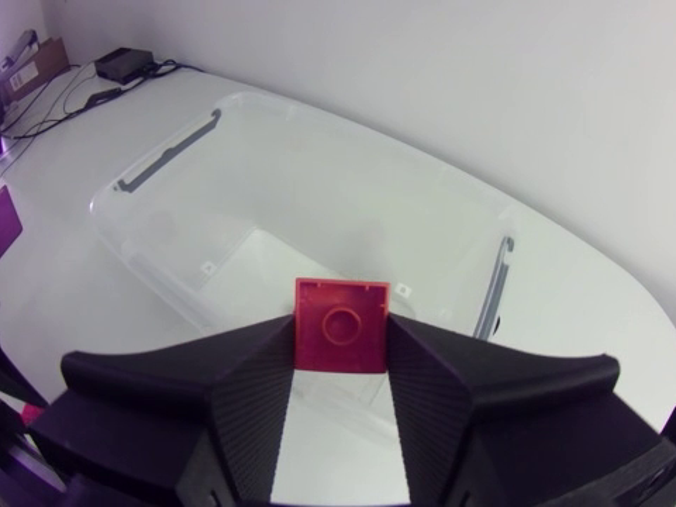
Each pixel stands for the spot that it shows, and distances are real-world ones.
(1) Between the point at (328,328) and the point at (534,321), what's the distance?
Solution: 36.5 centimeters
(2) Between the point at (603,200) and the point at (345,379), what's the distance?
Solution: 48.1 centimeters
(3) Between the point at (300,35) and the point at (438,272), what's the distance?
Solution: 48.6 centimeters
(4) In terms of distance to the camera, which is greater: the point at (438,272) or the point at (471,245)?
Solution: the point at (438,272)
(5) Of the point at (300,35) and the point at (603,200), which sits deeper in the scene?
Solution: the point at (300,35)
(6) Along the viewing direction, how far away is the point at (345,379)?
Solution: 30.7 centimeters
